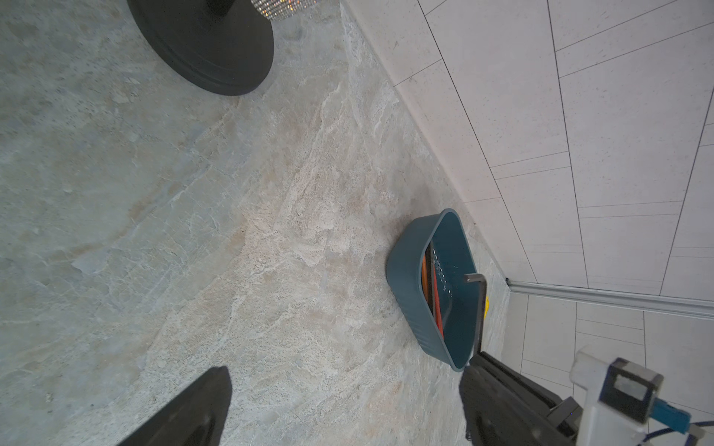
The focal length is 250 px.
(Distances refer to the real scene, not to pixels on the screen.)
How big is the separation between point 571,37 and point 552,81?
52mm

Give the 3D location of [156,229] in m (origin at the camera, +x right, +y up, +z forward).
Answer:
(-0.143, 0.004, 0.187)

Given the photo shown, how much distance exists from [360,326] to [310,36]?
338 millimetres

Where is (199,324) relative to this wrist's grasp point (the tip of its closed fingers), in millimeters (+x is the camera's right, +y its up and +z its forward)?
(-122, -19, 110)

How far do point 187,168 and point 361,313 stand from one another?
252mm

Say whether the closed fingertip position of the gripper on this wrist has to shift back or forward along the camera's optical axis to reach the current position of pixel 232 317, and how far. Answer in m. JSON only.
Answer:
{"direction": "forward", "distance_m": 0.129}

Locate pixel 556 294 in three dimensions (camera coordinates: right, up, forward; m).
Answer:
(0.650, -0.173, 0.771)

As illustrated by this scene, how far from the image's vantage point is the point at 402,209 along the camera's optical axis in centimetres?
40.8

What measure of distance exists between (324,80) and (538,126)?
34.8cm

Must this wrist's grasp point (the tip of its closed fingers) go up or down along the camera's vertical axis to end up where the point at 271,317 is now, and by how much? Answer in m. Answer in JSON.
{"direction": "down", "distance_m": 0.027}

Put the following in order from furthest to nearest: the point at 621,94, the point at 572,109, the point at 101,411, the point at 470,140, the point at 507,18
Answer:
the point at 470,140 > the point at 572,109 > the point at 621,94 > the point at 507,18 > the point at 101,411

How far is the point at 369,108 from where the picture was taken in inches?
13.91

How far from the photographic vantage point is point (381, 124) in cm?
37.3

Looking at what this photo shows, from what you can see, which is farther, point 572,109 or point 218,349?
point 572,109

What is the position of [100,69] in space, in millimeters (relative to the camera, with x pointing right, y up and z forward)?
(-165, 104, 167)

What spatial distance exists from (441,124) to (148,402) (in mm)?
517

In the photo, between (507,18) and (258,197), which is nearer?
(258,197)

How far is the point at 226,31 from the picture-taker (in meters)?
0.21

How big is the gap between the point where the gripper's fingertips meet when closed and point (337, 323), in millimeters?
221

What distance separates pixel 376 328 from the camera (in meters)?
0.36

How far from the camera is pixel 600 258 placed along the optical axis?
1.989 ft

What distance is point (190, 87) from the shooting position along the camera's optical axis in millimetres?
203

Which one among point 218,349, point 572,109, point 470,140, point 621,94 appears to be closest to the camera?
point 218,349

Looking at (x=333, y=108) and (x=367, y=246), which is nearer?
(x=333, y=108)

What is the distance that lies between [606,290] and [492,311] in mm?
319

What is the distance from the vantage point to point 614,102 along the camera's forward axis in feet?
1.10

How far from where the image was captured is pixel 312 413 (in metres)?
0.28
